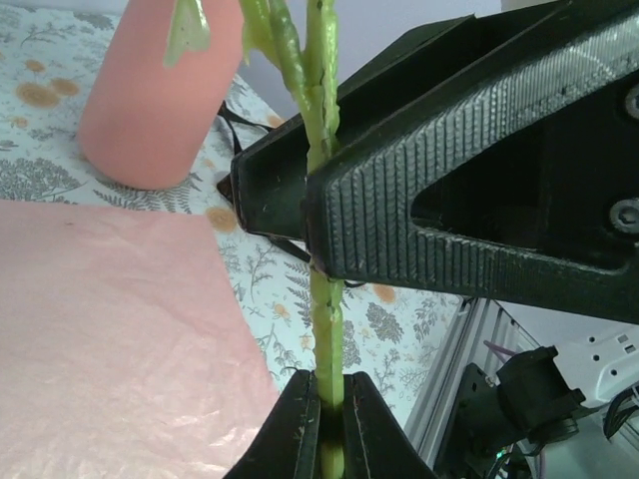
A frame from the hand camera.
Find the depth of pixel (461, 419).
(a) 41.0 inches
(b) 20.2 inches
b
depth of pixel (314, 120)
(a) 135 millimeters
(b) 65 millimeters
b
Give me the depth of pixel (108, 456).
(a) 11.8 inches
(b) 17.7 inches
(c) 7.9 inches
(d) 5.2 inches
a
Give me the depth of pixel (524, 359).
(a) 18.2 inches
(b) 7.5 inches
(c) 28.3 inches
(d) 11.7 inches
a
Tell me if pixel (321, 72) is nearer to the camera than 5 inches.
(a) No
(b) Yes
b
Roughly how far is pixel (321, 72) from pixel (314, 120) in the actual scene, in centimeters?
0.7 centimeters
